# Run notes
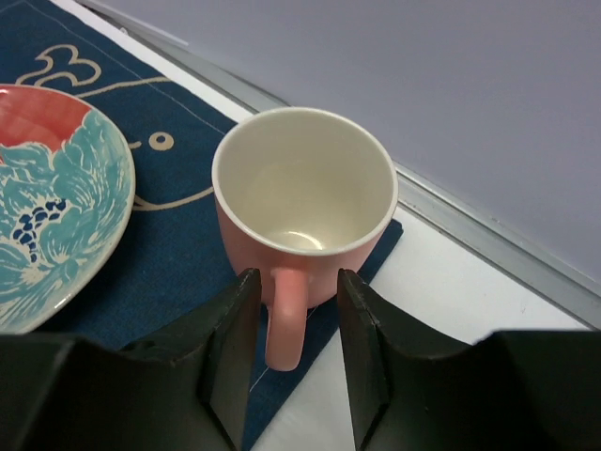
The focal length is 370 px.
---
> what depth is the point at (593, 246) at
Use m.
0.255 meters.
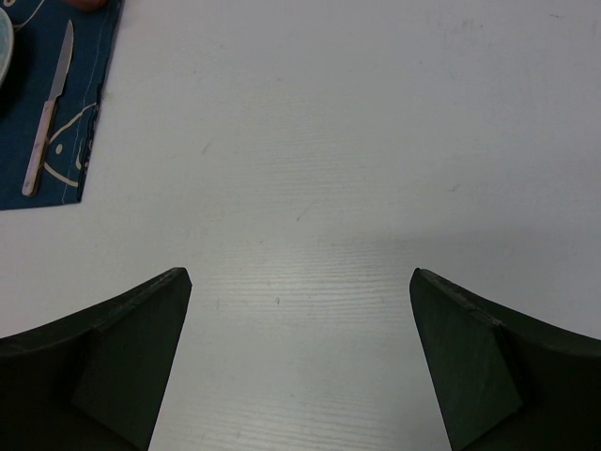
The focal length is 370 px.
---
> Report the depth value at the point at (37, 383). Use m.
0.065 meters.
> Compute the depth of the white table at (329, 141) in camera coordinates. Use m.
0.315 meters.
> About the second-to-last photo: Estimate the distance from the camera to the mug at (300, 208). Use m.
0.215 meters.
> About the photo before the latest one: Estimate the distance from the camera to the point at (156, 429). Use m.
0.054 meters.
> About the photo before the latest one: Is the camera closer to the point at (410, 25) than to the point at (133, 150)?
Yep.
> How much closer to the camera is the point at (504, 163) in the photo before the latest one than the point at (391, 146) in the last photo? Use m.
0.045 meters.
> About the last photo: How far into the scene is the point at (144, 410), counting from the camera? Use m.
0.108 meters.
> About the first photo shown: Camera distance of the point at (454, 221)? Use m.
0.290 meters.
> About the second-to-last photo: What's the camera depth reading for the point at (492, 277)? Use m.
0.262 meters.
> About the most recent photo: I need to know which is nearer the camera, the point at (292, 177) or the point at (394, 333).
The point at (394, 333).
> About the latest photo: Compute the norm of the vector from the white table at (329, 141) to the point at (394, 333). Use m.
0.162 meters.
